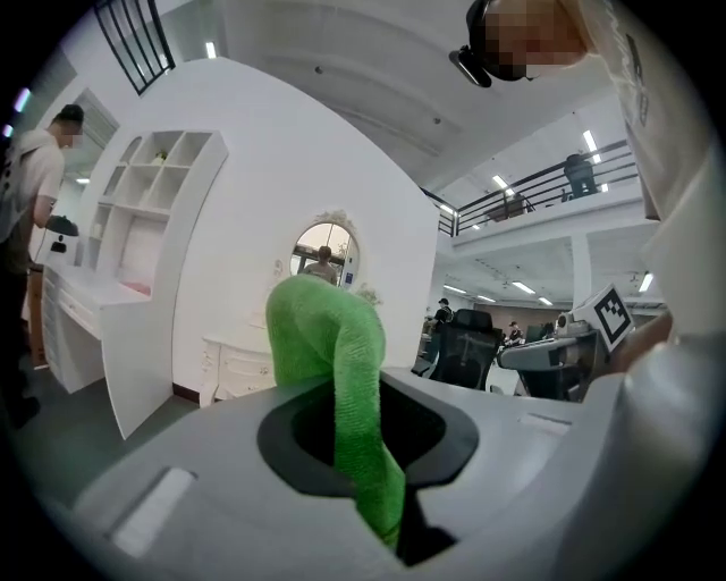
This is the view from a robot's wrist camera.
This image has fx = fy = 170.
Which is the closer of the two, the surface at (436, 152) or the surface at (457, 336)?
The surface at (457, 336)
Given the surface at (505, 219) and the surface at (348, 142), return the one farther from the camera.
The surface at (505, 219)
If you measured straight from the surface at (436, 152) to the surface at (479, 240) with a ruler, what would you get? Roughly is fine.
3.4 m
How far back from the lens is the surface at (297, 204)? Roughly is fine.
1.1 m
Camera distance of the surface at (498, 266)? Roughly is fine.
3.9 m
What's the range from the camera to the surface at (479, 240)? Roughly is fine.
3.1 m
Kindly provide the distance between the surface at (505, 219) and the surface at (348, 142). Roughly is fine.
3.4 m
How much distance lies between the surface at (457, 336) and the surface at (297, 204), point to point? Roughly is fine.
1.7 m
